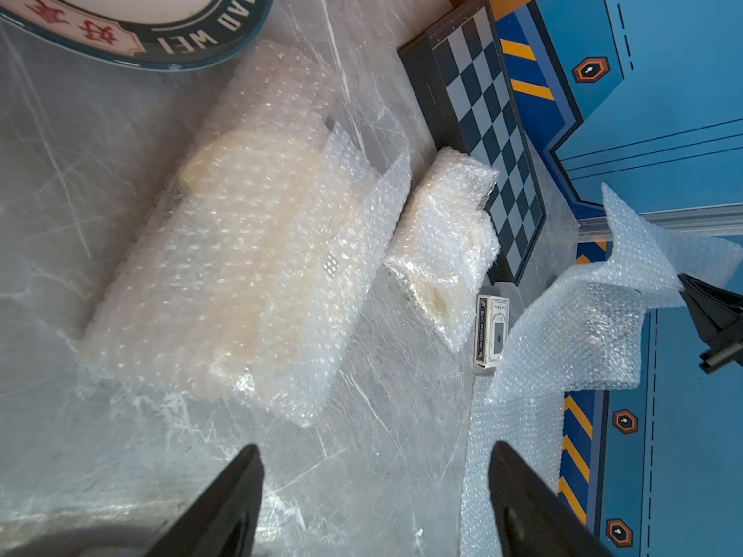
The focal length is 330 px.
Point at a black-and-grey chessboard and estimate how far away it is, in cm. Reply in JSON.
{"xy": [455, 66], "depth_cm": 34.7}
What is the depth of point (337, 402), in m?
0.288
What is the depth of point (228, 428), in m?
0.223
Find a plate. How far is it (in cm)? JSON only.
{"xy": [156, 28], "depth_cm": 18.7}
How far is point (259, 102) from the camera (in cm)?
20.3
